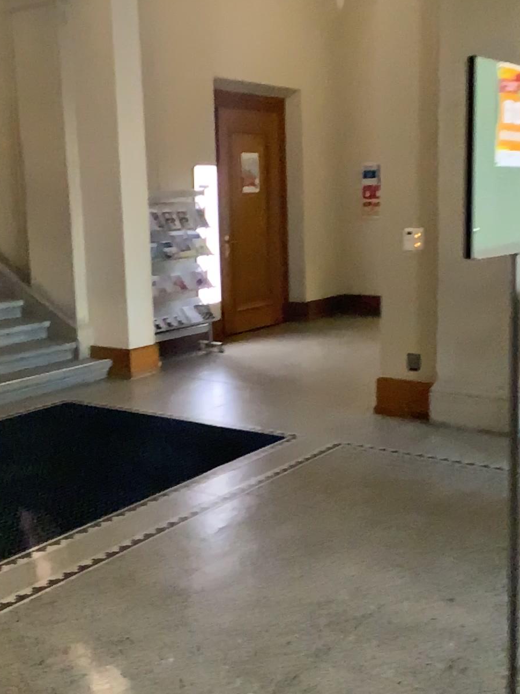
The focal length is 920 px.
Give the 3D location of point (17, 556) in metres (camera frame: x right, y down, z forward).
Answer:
(-1.03, 0.89, 3.98)

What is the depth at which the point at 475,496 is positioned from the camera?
15.0ft

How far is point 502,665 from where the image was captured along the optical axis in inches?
116

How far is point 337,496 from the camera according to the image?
460 cm

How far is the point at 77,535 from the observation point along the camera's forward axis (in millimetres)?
4198

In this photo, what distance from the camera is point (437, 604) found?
3.41 meters

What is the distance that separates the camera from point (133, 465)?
5.05 metres

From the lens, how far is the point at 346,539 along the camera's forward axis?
4.07 meters

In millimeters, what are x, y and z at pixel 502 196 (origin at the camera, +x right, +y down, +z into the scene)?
(520, -322, 1940)

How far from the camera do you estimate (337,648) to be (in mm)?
3129

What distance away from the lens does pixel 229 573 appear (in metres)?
3.76
